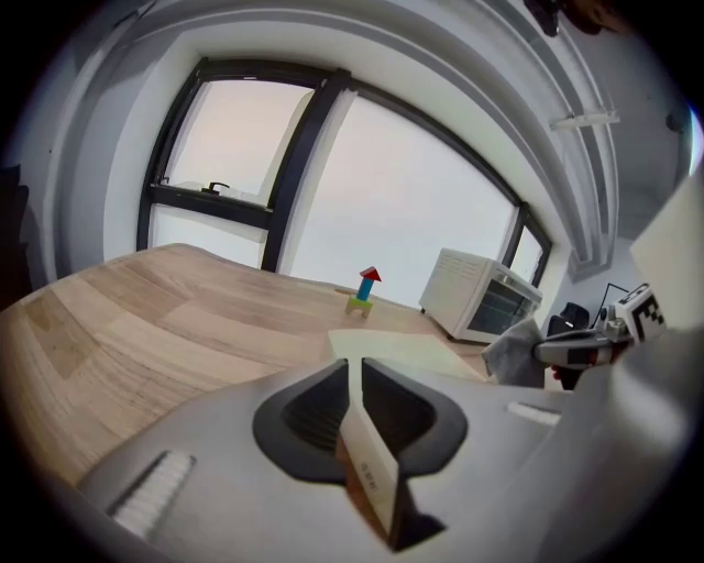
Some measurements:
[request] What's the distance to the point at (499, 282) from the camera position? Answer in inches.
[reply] Roughly 15.1in.
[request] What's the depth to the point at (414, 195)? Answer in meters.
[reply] The depth is 0.863m.
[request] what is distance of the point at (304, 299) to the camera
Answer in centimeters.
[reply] About 41.7cm from the camera.
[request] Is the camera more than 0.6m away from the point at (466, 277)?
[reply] no
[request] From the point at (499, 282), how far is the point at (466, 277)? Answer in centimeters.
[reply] Around 9.8cm, point to point.
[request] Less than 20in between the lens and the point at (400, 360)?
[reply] yes
